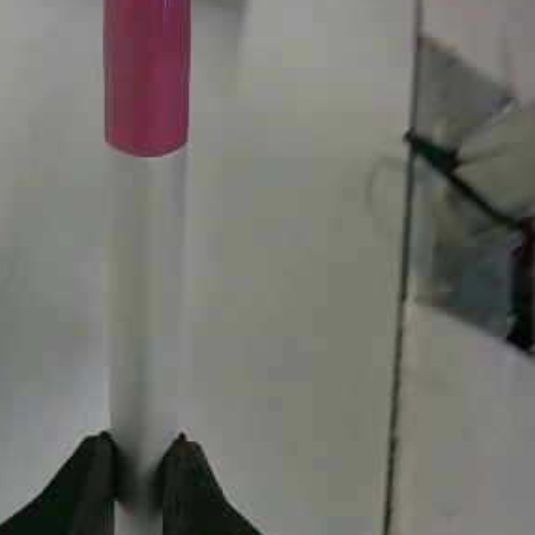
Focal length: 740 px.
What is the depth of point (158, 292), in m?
0.121
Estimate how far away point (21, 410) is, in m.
0.312
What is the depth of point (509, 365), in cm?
48.2
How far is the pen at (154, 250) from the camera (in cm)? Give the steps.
True span ≈ 1.2 cm
Opposite edges: (113, 250), (182, 250)
Apparent span = 182 - 113 = 69 px
Depth = focal length · true span / apparent span = 740 · 1.2 / 69 = 12.9 cm
